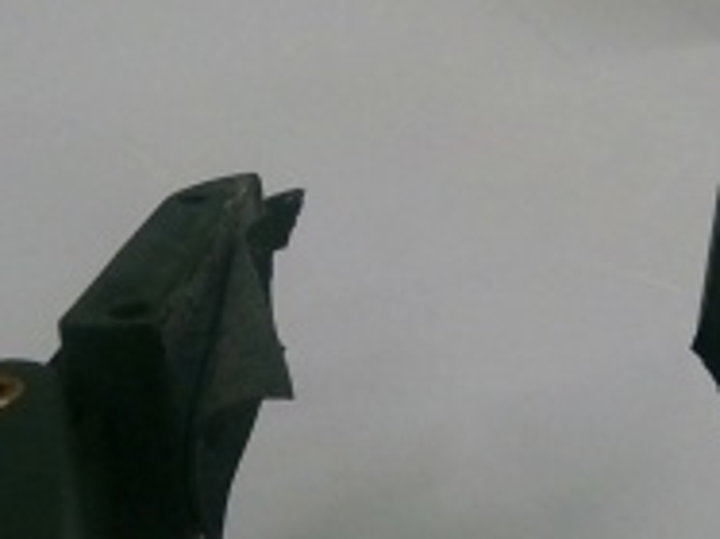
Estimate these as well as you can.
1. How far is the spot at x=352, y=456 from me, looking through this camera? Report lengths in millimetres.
Approx. 156 millimetres.
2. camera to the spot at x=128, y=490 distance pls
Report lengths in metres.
Approx. 0.084 metres.
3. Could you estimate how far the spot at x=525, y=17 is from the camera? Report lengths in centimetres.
Approx. 27.3 centimetres.
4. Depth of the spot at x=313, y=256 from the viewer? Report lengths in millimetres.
Approx. 192 millimetres.
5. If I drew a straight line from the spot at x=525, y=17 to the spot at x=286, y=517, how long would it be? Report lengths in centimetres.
Approx. 19.1 centimetres.
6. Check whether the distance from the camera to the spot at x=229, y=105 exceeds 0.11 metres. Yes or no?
Yes.
